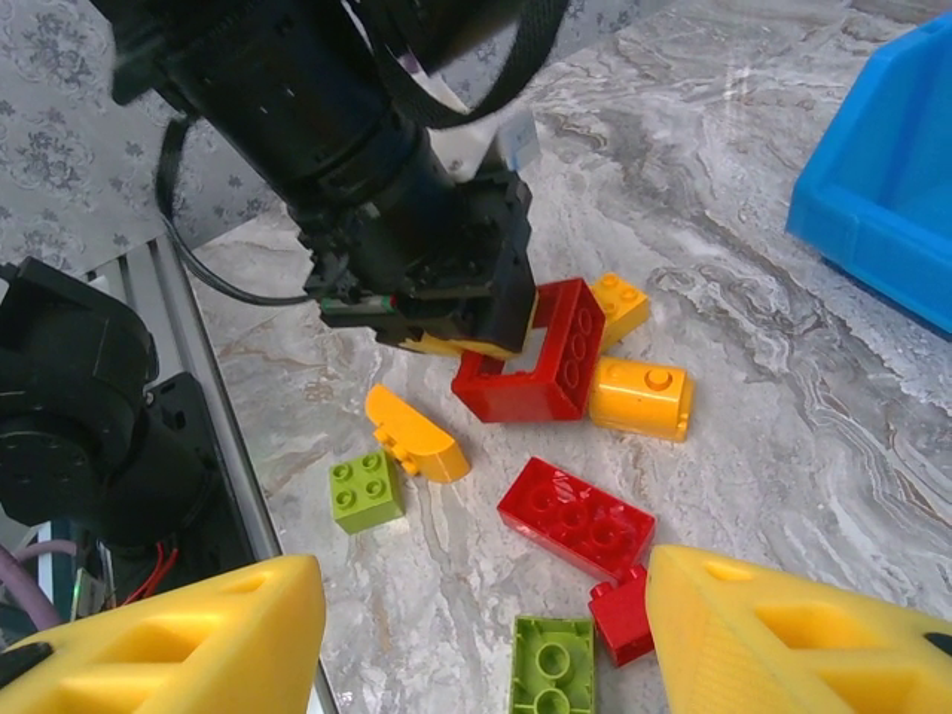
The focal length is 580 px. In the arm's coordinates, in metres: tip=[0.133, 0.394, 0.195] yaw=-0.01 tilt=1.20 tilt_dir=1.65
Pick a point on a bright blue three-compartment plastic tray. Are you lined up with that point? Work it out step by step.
Bright blue three-compartment plastic tray: pixel (873, 241)
Spot straight below the gripper: below the image
Offset right in the image ≈ 0.173 m
Offset up in the image ≈ 0.195 m
Image right, in the arm's axes = (cos(yaw), sin(yaw)) = (cos(-0.01), sin(-0.01)) = (1.000, -0.010)
Image up, in the arm's axes = (-sin(yaw), cos(yaw)) = (0.010, 1.000)
Move = offset right × image right + offset up × image up = 0.173 × (1.000, -0.010) + 0.195 × (0.010, 1.000) = (0.175, 0.193) m
Target = tip + move = (0.133, 0.394) + (0.175, 0.193) = (0.308, 0.587) m
Distance to move = √(0.175² + 0.193²) = 0.261 m
Lined up (within 0.02 m)? 0.261 ≥ 0.02, so no
